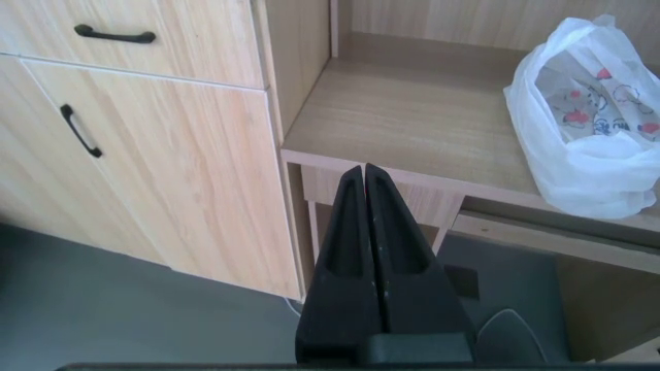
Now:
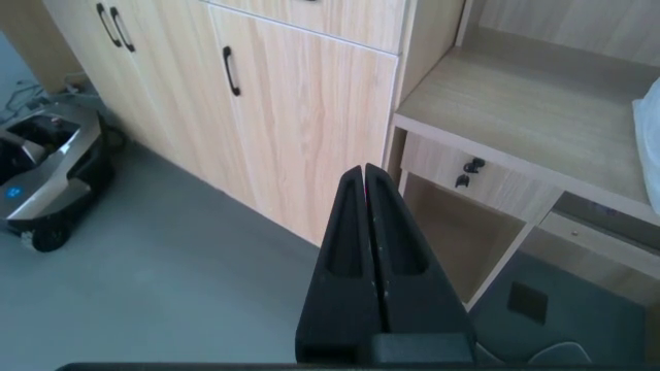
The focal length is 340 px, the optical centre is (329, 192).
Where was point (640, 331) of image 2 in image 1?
[554, 281]
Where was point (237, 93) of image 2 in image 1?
[98, 154]
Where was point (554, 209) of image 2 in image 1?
[460, 211]
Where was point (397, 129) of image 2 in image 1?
[289, 164]
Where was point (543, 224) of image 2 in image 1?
[455, 226]
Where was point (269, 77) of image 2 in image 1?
[130, 132]
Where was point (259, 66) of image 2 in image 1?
[113, 121]
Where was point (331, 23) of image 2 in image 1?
[179, 65]
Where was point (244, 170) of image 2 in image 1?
[139, 230]
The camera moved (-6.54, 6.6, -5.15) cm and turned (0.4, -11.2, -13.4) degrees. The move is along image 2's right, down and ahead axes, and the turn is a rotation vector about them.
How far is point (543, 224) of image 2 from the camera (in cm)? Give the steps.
Same point in image 1: (455, 226)
Lens distortion: small
Without the rotation = (455, 226) rotated by (-0.4, 11.2, 13.4) degrees = (524, 271)
Disparity in y = 271 - 224 = 47 px
Pixels from centre = 271 - 192 = 79 px
Depth = (focal length * move down - pixels from centre * move ahead) / disparity = (340 * 6.6 - 79 * (-5.15)) / 47 = (2244 - (-406.85)) / 47 = 2650.85 / 47 = 56.4 cm
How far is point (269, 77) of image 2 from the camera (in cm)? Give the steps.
Same point in image 1: (130, 132)
Lens distortion: small
Without the rotation = (130, 132) rotated by (-0.4, 11.2, 13.4) degrees = (227, 106)
Disparity in x = 227 - 269 = -42 px
Pixels from centre = 227 - 329 = -102 px
Depth = (focal length * move right - pixels from centre * move ahead) / disparity = (340 * (-6.54) - (-102) * (-5.15)) / (-42) = (-2223.6 - 525.3) / (-42) = -2748.9 / (-42) = 65.5 cm
